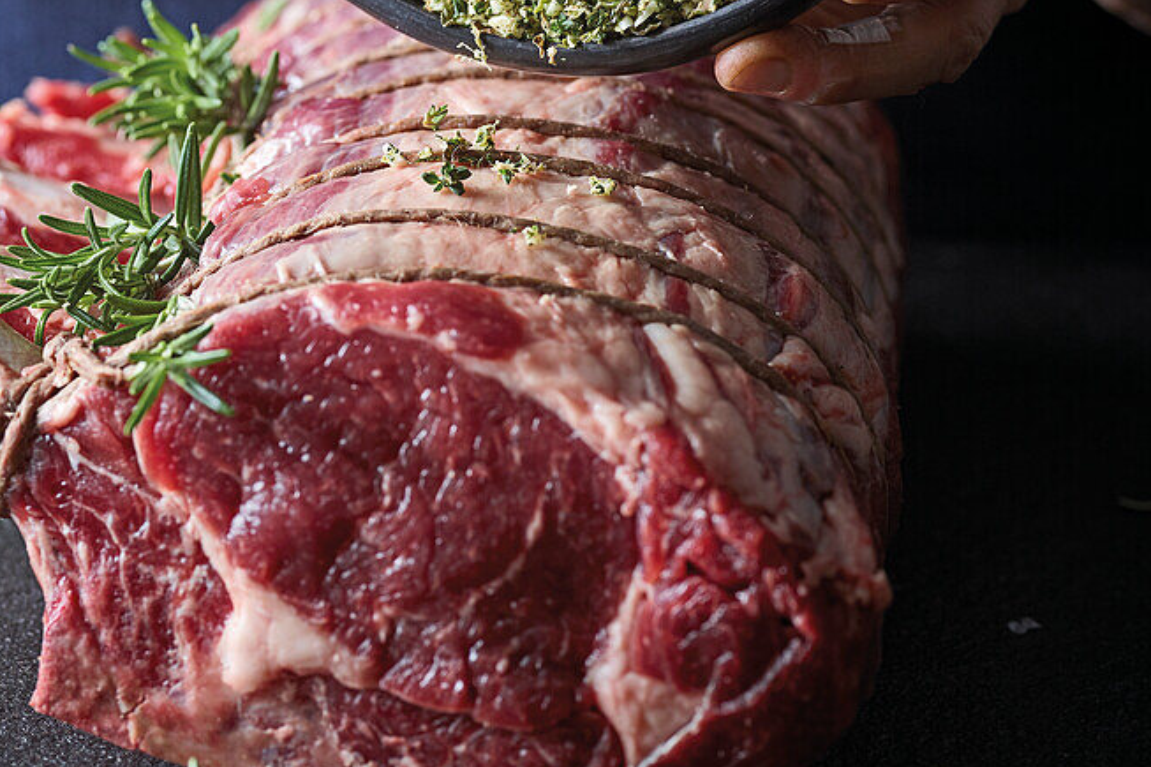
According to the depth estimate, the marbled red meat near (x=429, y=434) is 21.4 inches from the camera.
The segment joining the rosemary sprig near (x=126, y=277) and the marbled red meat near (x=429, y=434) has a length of 3.4 inches.
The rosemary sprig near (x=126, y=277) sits 23.3 inches from the camera.
